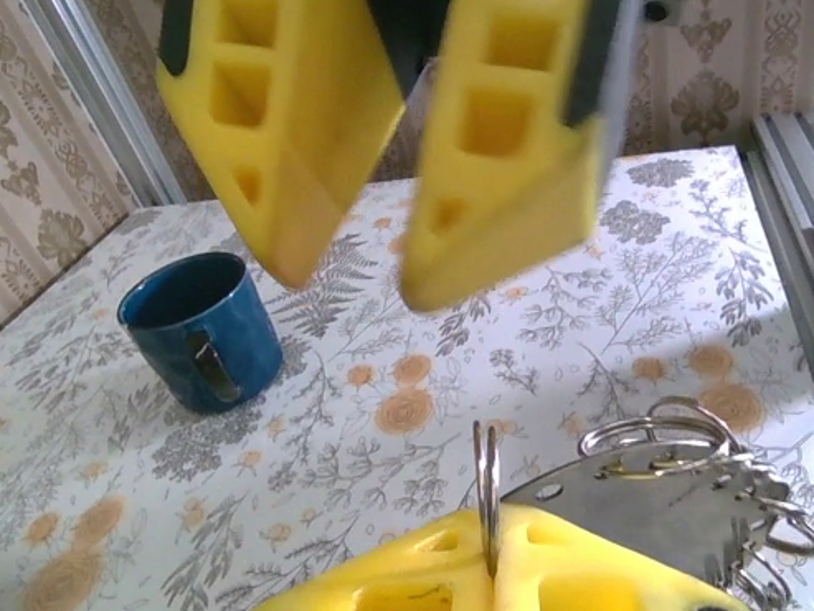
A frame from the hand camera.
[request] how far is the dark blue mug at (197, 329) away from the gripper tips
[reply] 36.4 cm
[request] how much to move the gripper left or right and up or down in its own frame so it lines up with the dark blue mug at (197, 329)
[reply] left by 18.4 cm / down by 12.0 cm
